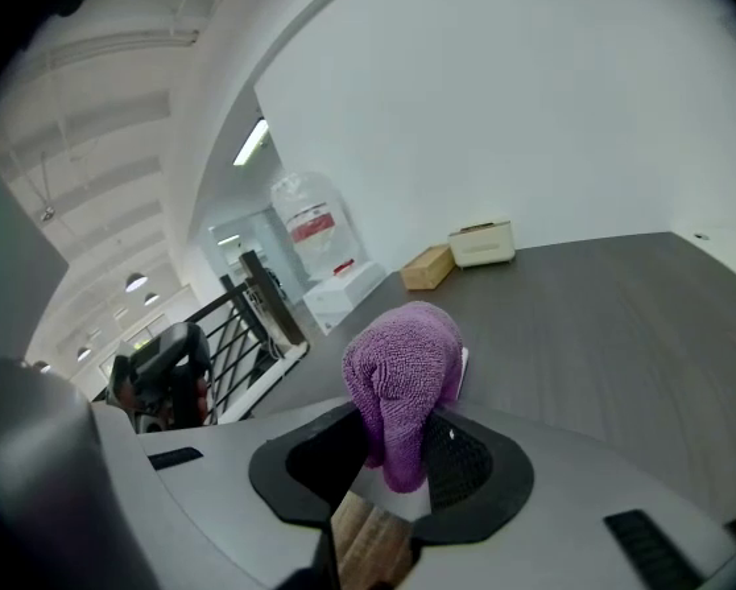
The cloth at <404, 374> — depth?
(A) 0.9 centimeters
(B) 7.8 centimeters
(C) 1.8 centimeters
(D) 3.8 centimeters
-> (B) 7.8 centimeters
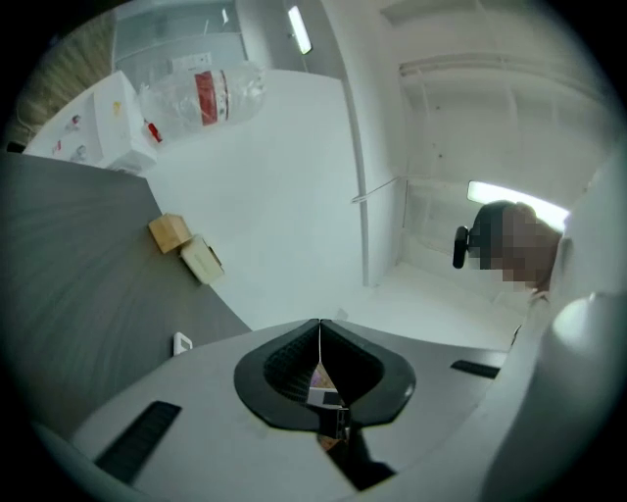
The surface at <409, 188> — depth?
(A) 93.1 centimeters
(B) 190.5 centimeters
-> (B) 190.5 centimeters
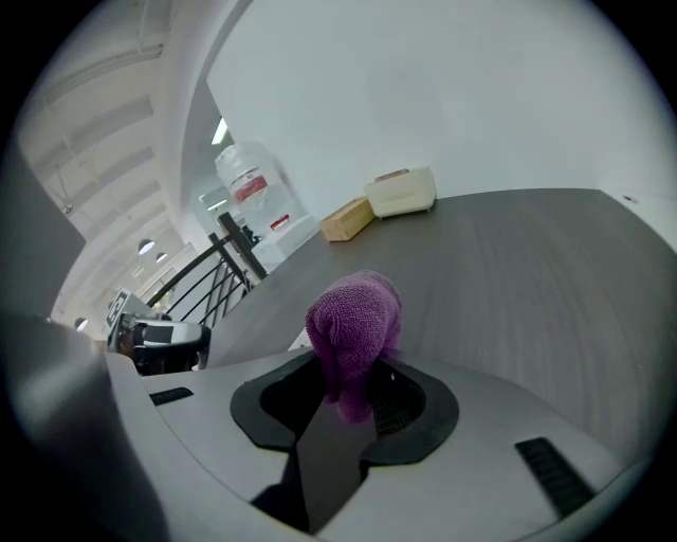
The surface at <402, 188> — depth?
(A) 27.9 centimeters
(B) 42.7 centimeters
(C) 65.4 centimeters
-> (B) 42.7 centimeters
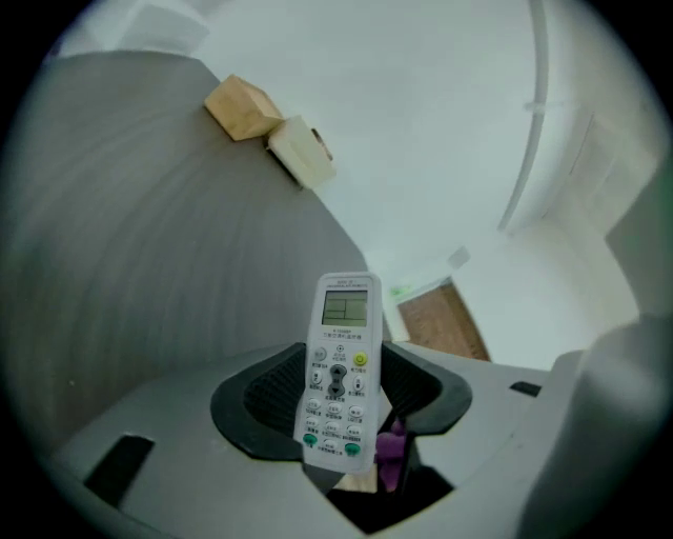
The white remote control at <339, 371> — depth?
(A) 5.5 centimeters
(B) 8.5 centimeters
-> (B) 8.5 centimeters
